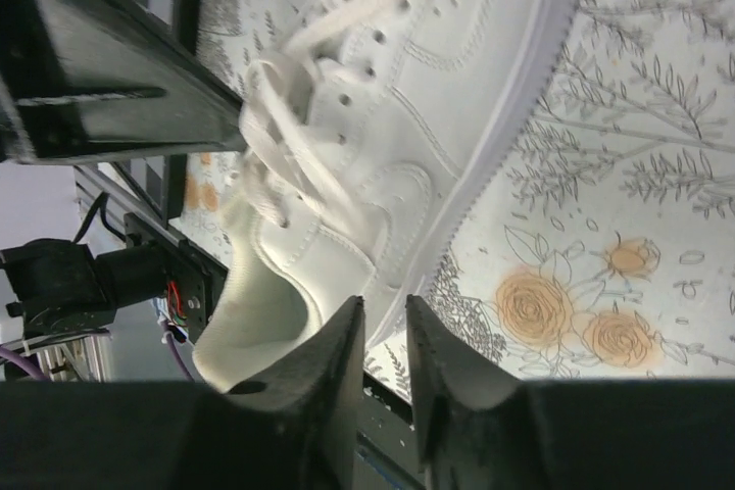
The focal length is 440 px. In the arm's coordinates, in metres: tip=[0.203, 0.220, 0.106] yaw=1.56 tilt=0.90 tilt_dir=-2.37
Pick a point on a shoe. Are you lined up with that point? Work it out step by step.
Shoe: pixel (396, 89)
Going straight down, the gripper lands at: (518, 243)
Gap right in the picture ≈ -0.023 m
Gap up in the picture ≈ 0.071 m
Picture right, in the arm's axes = (cos(yaw), sin(yaw)) = (cos(1.56), sin(1.56)) = (0.011, 1.000)
Picture up, in the arm's axes = (-sin(yaw), cos(yaw)) = (-1.000, 0.011)
Move = gap right * picture right + gap up * picture up = -0.023 * (0.011, 1.000) + 0.071 * (-1.000, 0.011) = (-0.071, -0.022) m
Goal = tip + move = (0.203, 0.220) + (-0.071, -0.022) = (0.132, 0.198) m
Length of the move = sqrt((-0.071)^2 + (-0.022)^2) = 0.074 m
Lined up (within 0.02 m)? 0.074 >= 0.02, so no
